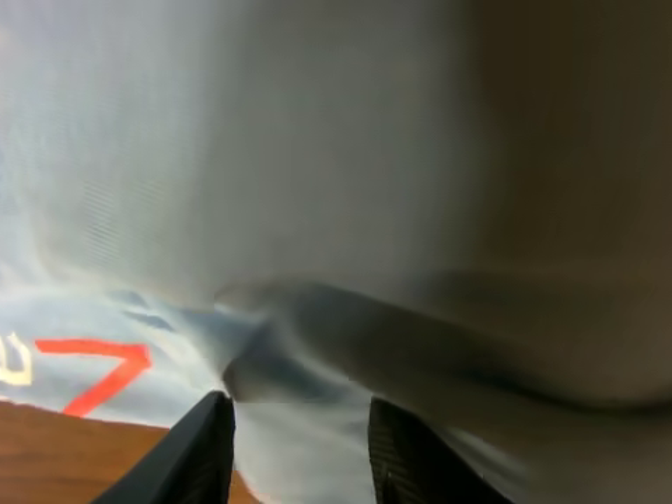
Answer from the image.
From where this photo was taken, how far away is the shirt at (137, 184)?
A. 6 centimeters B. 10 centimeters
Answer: B. 10 centimeters
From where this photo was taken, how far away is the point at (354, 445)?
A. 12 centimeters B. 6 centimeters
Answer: A. 12 centimeters
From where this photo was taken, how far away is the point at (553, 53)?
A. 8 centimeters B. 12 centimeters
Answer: A. 8 centimeters
